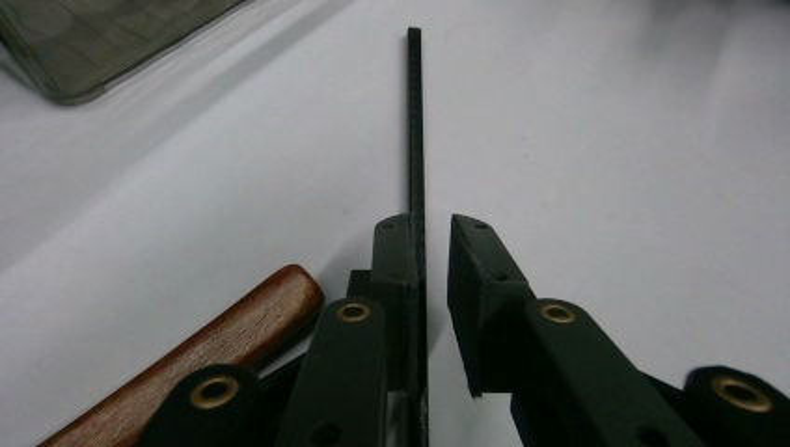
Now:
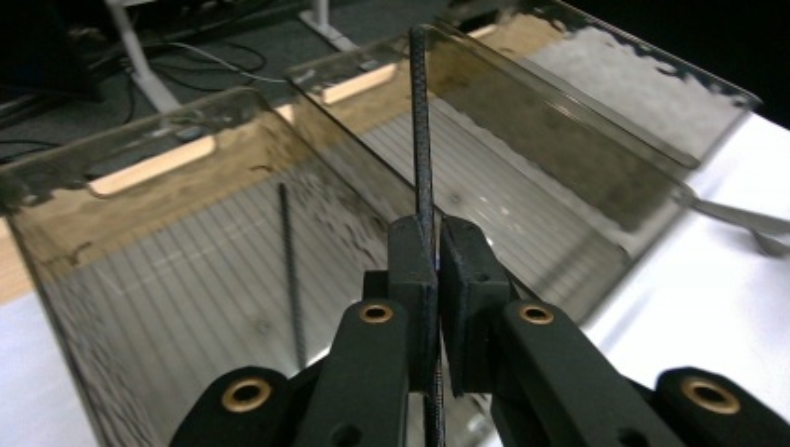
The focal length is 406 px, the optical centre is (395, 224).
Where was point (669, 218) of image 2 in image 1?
out of view
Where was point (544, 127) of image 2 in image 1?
out of view
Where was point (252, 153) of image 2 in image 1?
out of view
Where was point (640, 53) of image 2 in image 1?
out of view
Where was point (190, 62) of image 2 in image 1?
out of view
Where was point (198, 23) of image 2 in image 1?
out of view
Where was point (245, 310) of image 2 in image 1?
out of view
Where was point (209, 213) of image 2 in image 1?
out of view
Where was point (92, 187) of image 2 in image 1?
out of view
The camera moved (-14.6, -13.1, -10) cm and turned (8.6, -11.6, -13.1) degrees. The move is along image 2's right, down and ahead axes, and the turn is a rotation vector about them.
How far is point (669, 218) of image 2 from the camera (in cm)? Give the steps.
Match in image 1: out of view, so can't triangulate
Depth ≈ 35.4 cm
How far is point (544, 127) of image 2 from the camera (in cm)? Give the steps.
Match in image 1: out of view, so can't triangulate
Depth ≈ 33.3 cm
